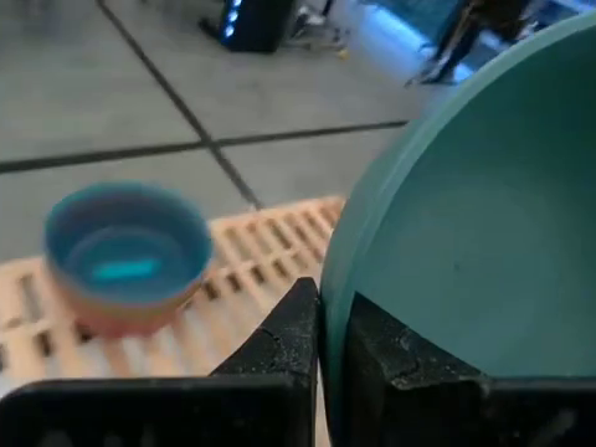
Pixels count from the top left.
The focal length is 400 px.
* **range to the point at (272, 217):** 47.4 cm
* **3D distance between the point at (585, 75) and the point at (419, 63):** 525.3 cm
* **distance the point at (329, 98) to the point at (419, 221):** 345.3 cm
